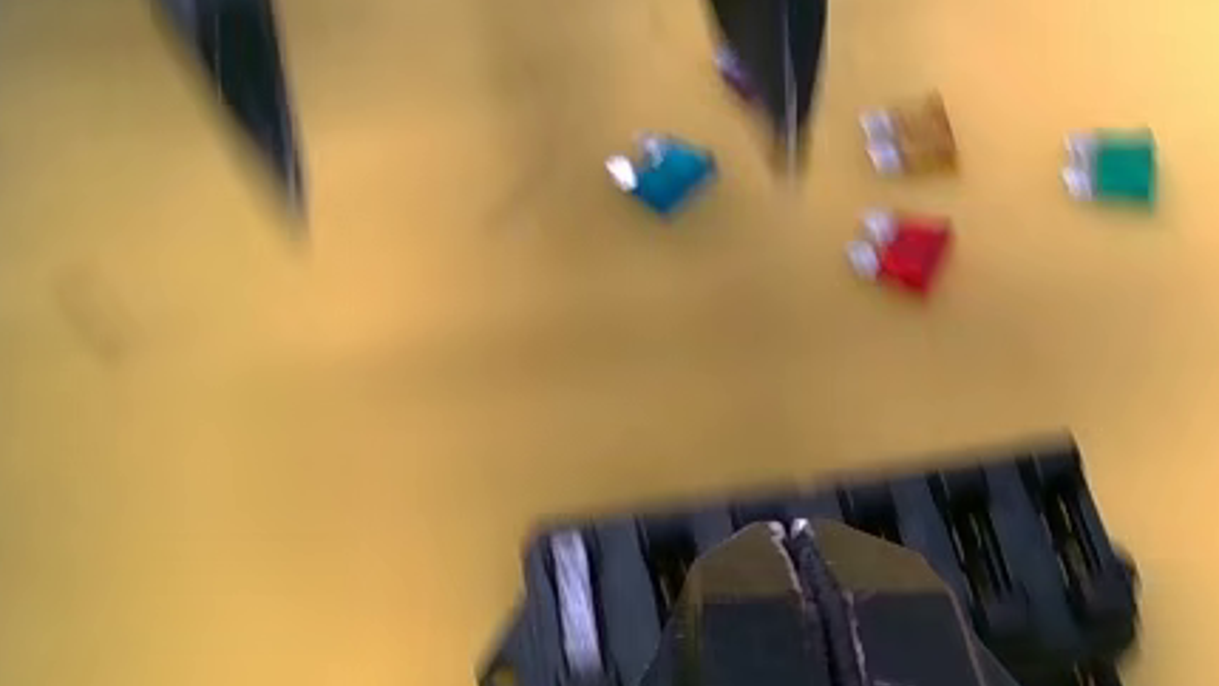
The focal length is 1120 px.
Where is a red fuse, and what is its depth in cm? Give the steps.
Pixel: (900, 253)
Edge pixels: (859, 233), (943, 260)
Size in the image = sqrt((943 - 859)^2 + (260 - 233)^2) = 88 px
Real size ≈ 1.9 cm
Depth = focal length * real size / size in the image = 1120 * 1.9 / 88 = 24.2 cm
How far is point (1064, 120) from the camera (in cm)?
25.9
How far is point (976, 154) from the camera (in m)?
0.254
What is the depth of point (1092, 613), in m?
0.164
